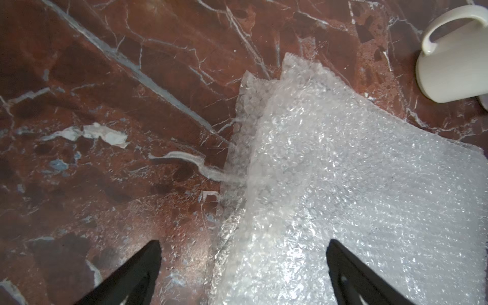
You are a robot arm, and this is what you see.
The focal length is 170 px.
1. Gripper-to-white mug located at (444,59) alignment offset, please. [millimetres] Number only. Positive means right and up.
(252, 88)
2. How far are the fingers' ends from the bubble wrap located at (353,177)? [millimetres] Number only.
171
3. How far must the end effector move forward until its tips are level with the white mug located at (444,59)? [millimetres] Number only.
175
